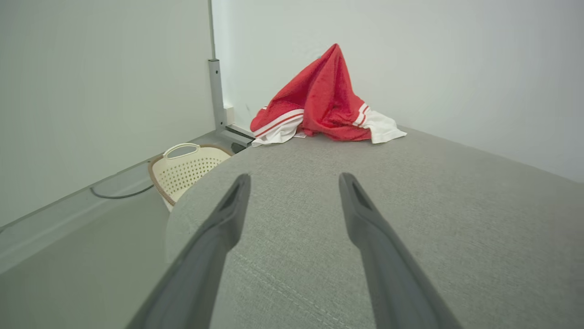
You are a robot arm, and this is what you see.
Prompt: whether pixel column 490, row 20 is farther from the viewer than pixel column 260, row 283
Response: yes

Prompt: Distance of pixel column 408, row 69 relative to pixel column 139, row 46? Spell it out.
Response: eight hundred seven millimetres

Prompt: If you measured straight from pixel column 260, row 283 to pixel column 490, row 20 with a ruler, what would you get? Spell it out.
Response: seven hundred forty-four millimetres

Prompt: I'd like the distance from the camera to pixel column 73, row 236. Spell it out.
Response: six hundred thirty-four millimetres

Prompt: What's the z-distance of pixel column 480, row 63 from the camera? Spell it out.
Response: five hundred twenty-nine millimetres

Prompt: what depth is pixel column 139, row 46 at
Spell it out.
Response: six hundred fifty-three millimetres

Prompt: Find the distance between pixel column 84, row 175 and the camera. Spell it out.
Response: six hundred fifty-two millimetres

Prompt: Straight-line distance, pixel column 73, row 236 to pixel column 480, row 63? Spell it out.
Response: one thousand two hundred thirty-five millimetres

